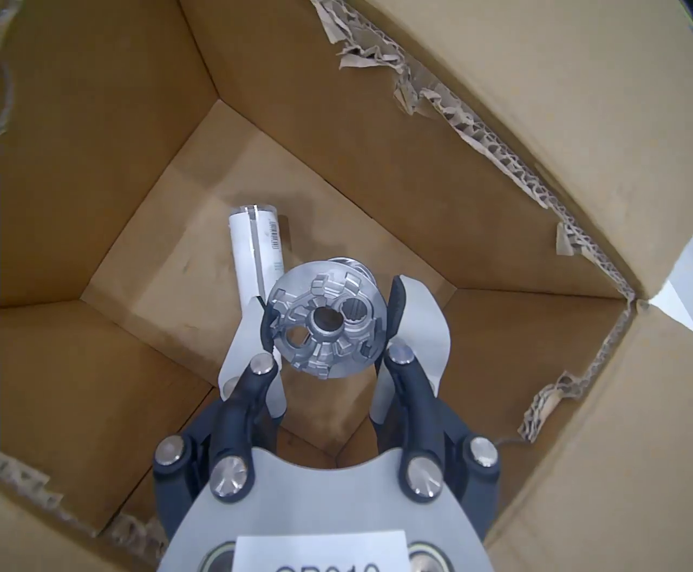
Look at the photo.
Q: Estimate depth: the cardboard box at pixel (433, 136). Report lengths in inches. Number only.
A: 4.6
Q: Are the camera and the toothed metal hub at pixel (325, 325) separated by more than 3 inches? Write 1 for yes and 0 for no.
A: 1
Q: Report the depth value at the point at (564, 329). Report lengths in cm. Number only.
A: 15.4
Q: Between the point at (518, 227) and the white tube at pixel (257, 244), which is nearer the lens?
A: point at (518, 227)
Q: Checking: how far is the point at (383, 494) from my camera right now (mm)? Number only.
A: 57
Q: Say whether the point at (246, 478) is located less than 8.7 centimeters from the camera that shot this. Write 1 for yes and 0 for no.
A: 1
